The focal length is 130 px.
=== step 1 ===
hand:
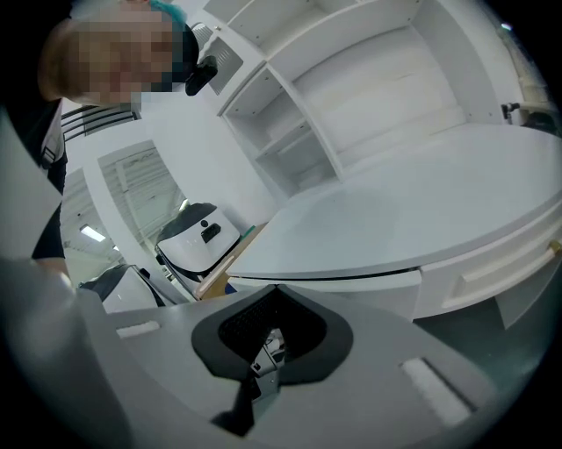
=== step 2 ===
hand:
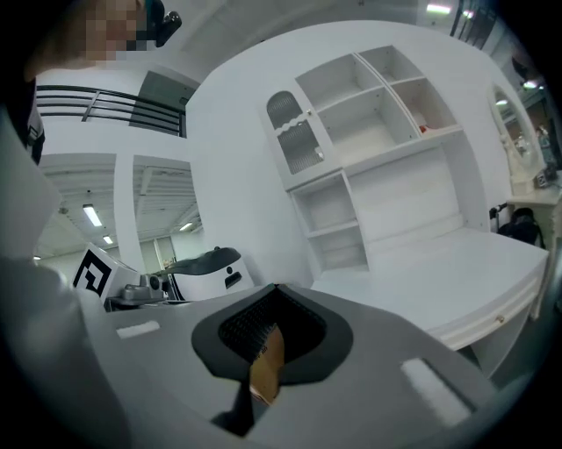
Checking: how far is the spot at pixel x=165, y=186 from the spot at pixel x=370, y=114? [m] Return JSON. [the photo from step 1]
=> {"value_m": 4.427}
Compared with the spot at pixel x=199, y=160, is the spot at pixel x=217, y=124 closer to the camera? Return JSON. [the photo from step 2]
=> {"value": true}
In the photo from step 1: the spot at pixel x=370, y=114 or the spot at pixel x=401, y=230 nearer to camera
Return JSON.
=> {"value": "spot at pixel x=401, y=230"}
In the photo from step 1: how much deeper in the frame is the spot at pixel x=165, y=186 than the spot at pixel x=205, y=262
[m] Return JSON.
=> {"value_m": 2.193}
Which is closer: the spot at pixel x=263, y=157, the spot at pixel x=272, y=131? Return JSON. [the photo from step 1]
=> {"value": "spot at pixel x=263, y=157"}
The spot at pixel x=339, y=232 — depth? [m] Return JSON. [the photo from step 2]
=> {"value_m": 0.773}
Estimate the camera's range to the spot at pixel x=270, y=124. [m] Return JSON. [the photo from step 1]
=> {"value_m": 0.605}
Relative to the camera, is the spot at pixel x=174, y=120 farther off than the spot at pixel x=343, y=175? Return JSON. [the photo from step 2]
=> {"value": true}
